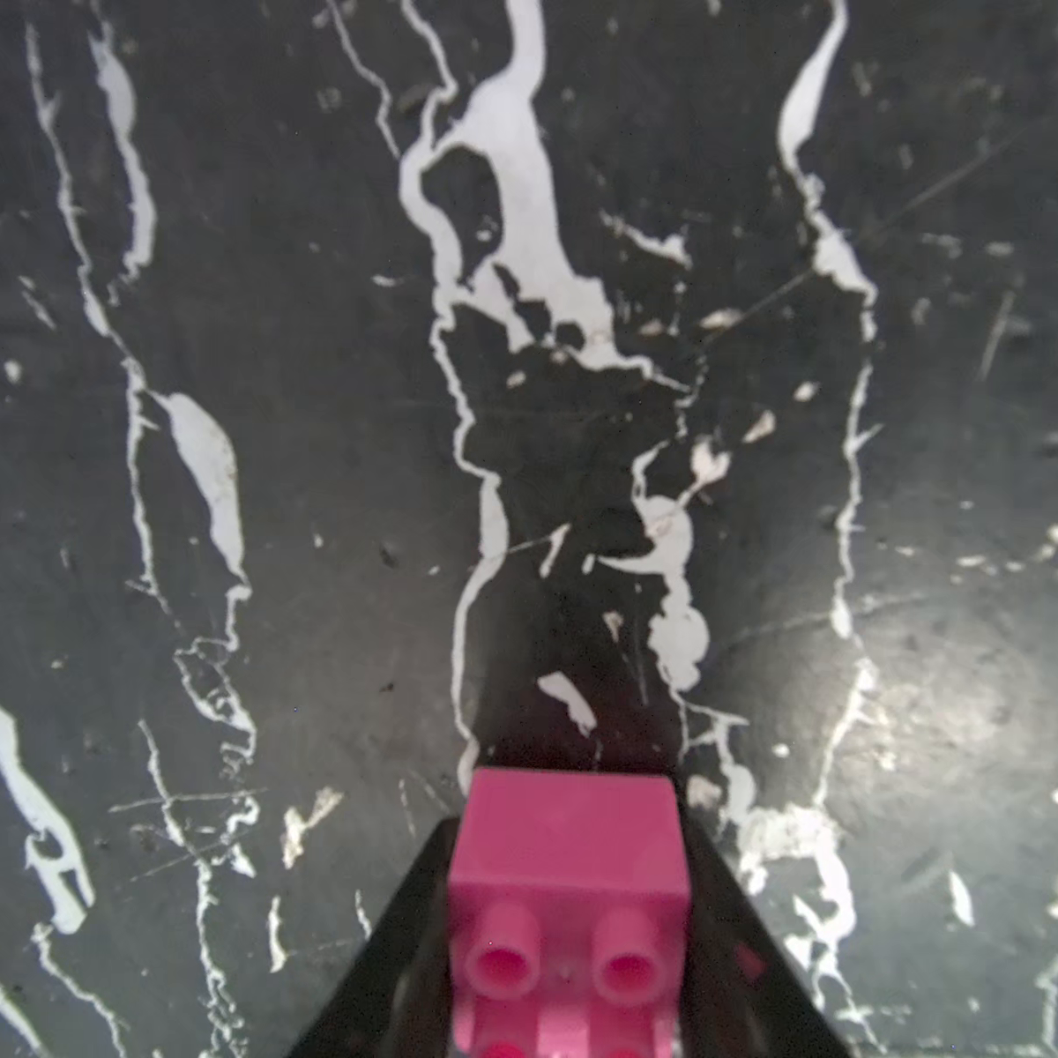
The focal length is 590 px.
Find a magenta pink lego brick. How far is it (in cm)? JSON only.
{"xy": [569, 879], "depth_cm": 7.7}
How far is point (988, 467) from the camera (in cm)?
7.6
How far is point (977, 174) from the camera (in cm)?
6.8
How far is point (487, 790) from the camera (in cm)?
8.9
